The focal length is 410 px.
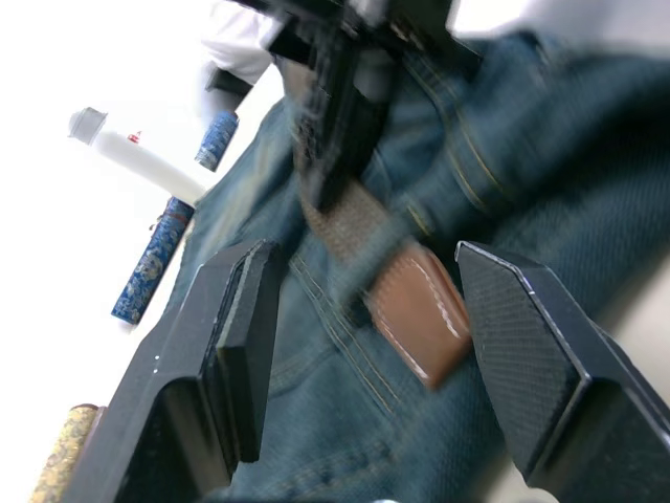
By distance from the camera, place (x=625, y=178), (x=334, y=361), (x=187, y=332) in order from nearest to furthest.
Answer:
1. (x=187, y=332)
2. (x=625, y=178)
3. (x=334, y=361)

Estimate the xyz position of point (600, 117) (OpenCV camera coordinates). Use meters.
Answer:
(0.078, -0.038, 0.118)

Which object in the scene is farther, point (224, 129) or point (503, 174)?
point (224, 129)

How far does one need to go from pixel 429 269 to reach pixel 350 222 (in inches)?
2.13

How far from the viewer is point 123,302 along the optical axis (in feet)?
2.031

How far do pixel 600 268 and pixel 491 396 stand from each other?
0.174 ft

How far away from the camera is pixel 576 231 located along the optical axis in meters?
0.116

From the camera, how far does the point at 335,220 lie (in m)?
0.196

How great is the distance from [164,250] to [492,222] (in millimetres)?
607

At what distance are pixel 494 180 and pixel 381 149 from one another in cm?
7.8

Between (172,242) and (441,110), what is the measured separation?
0.574m

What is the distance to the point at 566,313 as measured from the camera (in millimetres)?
63

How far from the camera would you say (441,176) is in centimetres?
16.0

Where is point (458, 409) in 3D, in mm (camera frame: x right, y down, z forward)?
(35, 44, 114)

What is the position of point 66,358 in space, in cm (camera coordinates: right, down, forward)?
(-38.2, 15.6, 58.2)

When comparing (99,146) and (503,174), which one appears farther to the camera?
(99,146)

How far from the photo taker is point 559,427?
60mm

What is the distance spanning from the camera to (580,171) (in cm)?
12.4

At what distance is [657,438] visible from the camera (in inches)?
1.95

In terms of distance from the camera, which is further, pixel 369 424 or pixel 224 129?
pixel 224 129

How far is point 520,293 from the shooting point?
0.069 m

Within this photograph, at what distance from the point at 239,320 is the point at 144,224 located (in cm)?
76.1

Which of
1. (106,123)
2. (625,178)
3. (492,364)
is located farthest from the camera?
(106,123)
